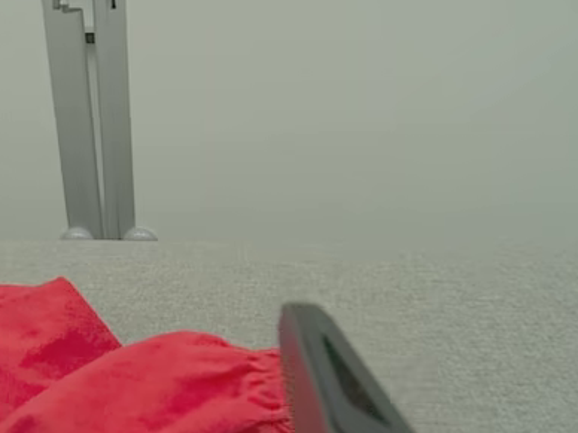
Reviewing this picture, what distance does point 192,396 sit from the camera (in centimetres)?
22.3

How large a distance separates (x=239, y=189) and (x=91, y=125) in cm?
16.4

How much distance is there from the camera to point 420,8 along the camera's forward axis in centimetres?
70.7

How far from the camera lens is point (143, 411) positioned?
0.711 feet

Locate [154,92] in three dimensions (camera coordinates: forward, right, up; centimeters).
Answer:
(72.1, -13.0, 12.1)

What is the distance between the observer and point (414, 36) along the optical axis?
71.7cm

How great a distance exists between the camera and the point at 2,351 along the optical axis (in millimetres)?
256

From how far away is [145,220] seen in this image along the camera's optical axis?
776mm

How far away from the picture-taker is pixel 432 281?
1.416 ft

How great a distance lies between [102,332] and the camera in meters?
0.282

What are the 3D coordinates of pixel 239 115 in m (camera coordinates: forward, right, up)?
(0.735, -0.048, 0.098)

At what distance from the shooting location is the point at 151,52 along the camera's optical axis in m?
0.705

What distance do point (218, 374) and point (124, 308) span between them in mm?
159

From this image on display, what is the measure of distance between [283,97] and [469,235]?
23.5cm

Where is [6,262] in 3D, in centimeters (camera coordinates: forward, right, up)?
(42.6, -17.0, -2.8)
